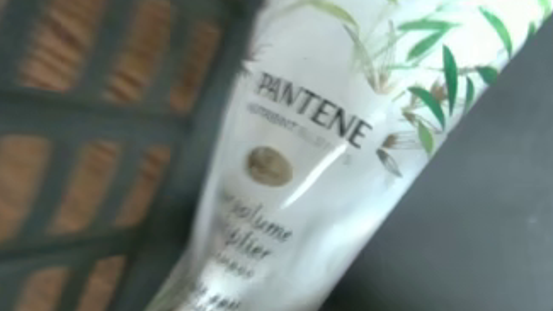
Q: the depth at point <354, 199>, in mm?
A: Approx. 135 mm.
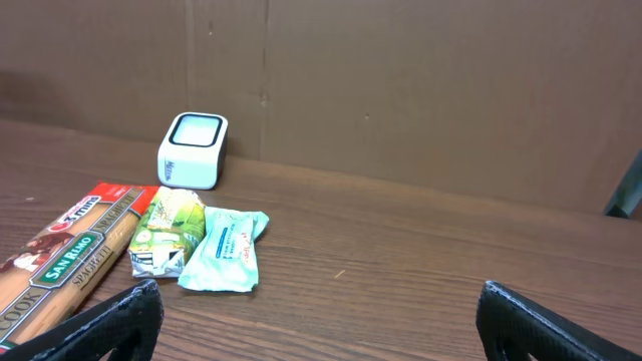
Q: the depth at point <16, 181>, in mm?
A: Approx. 468 mm.
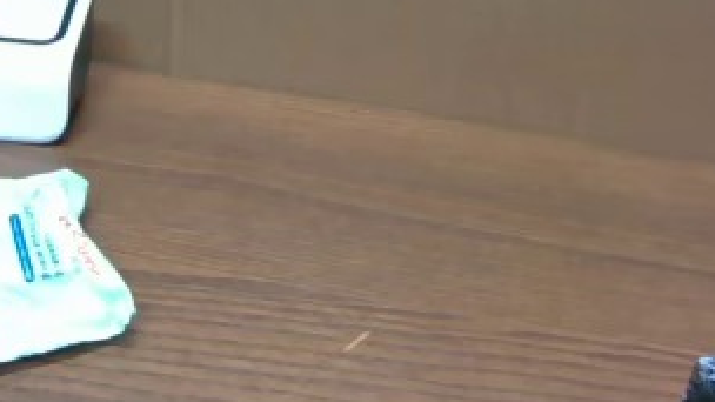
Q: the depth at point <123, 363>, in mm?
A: Approx. 348 mm.
